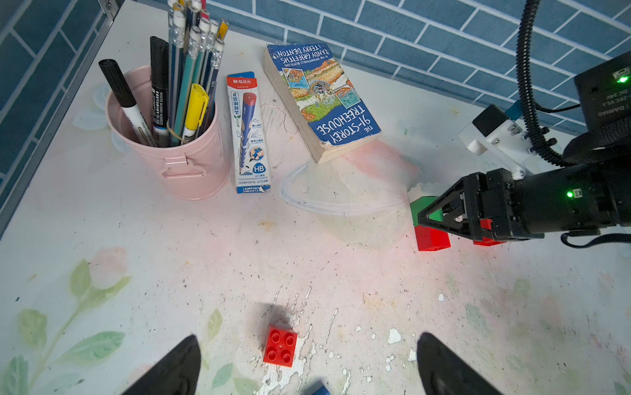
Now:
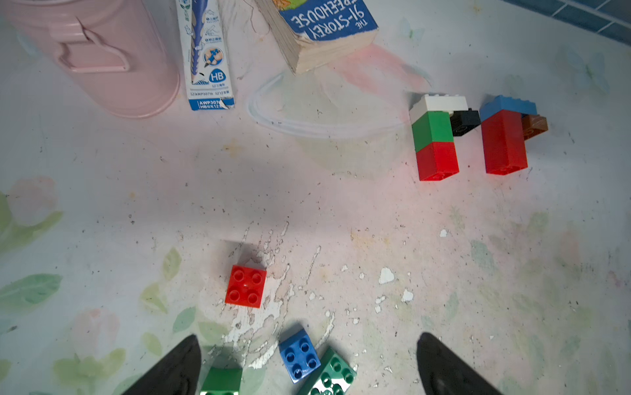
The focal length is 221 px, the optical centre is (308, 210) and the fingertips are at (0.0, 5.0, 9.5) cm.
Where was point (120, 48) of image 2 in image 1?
[202, 163]
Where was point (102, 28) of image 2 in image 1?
[196, 155]
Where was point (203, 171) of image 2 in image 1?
[243, 243]
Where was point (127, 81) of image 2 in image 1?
[198, 179]
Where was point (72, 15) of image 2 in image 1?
[182, 152]
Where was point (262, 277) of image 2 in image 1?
[294, 339]
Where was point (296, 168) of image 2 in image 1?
[317, 240]
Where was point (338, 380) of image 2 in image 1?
out of view
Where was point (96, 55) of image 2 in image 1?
[185, 168]
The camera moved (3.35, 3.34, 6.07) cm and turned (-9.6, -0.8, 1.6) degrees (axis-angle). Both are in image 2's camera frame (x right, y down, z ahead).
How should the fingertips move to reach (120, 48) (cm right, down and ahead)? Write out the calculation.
Same point in image 1: (202, 163)
Lens distortion: small
With the camera's turn undone = (202, 163) rotated by (9.6, 0.8, -1.6) degrees = (199, 126)
Parallax in x = 199 - 120 = 79 px
Pixels from centre = 199 - 308 = -109 px
Depth = (focal length × move right - pixels from centre × move ahead) / parallax = (221 × 3.35 - (-109) × 6.07) / 79 = (740.35 - (-661.63)) / 79 = 1401.98 / 79 = 17.7 cm
Right of the camera ≈ -15.0 cm
Down from the camera ≈ -12.2 cm
From the fingertips = (right, down, depth) - fingertips = (-15.0, -12.2, 17.7) - (0.0, 5.0, 9.5) = (-15.0, -17.2, 8.2) cm
Between the fingers? no
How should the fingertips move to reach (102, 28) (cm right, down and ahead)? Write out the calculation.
Same point in image 1: (196, 155)
Lens distortion: small
With the camera's turn undone = (196, 155) rotated by (9.6, 0.8, -1.6) degrees = (192, 118)
Parallax in x = 192 - 102 = 90 px
Pixels from centre = 192 - 308 = -116 px
Depth = (focal length × move right - pixels from centre × move ahead) / parallax = (221 × 3.35 - (-116) × 6.07) / 90 = (740.35 - (-704.12)) / 90 = 1444.47 / 90 = 16.0 cm
Right of the camera ≈ -14.9 cm
Down from the camera ≈ -12.4 cm
From the fingertips = (right, down, depth) - fingertips = (-14.9, -12.4, 16.0) - (0.0, 5.0, 9.5) = (-14.9, -17.4, 6.5) cm
Between the fingers? no
